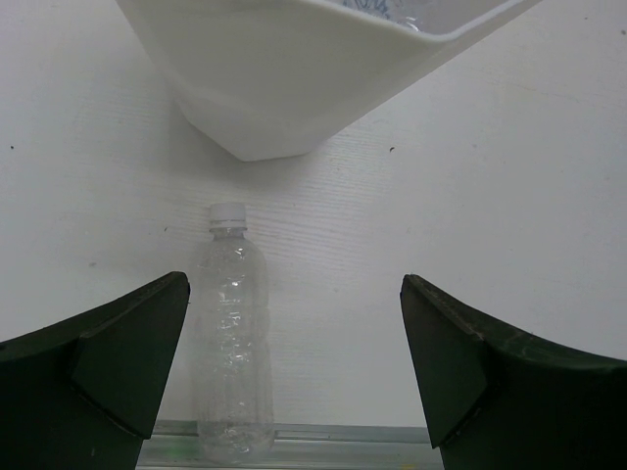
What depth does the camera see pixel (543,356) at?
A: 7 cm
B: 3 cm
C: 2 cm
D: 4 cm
A
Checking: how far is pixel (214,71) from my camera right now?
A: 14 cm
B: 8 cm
A
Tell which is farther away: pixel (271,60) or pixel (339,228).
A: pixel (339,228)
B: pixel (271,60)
A
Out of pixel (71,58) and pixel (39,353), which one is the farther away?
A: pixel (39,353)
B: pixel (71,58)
B
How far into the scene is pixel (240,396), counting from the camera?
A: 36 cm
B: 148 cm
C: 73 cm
A
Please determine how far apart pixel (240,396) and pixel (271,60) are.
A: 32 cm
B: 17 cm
A
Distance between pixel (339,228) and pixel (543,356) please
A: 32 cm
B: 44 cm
A
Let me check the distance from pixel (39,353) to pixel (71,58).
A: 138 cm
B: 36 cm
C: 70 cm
B
